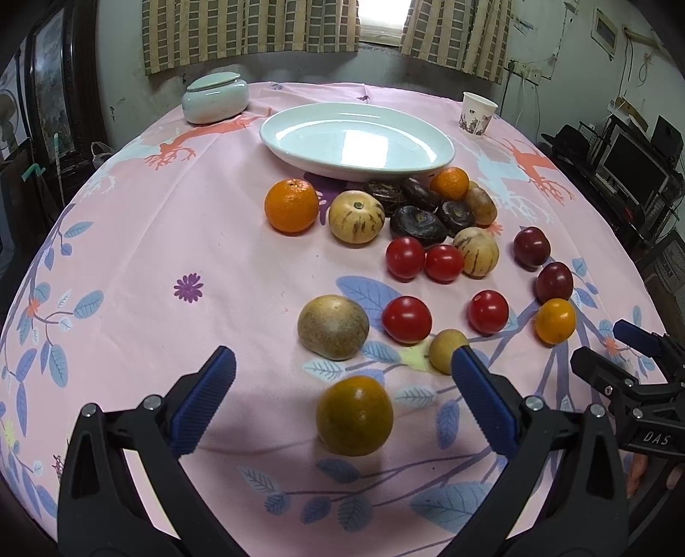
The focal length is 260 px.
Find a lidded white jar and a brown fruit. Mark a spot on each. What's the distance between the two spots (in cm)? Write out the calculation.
Lidded white jar: pixel (214, 98), depth: about 35.8 cm
Brown fruit: pixel (333, 326), depth: about 14.0 cm
Gap in the image plane: about 41.0 cm
Depth gap = 35.8 - 14.0 = 21.8 cm
Straight-line distance = sqrt(gap in the image plane^2 + depth gap^2) = sqrt(41.0^2 + 21.8^2) = 46.4 cm
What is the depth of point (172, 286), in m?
0.174
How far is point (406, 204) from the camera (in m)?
0.237
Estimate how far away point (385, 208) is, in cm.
23.0
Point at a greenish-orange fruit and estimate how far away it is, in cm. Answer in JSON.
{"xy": [354, 414], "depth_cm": 10.4}
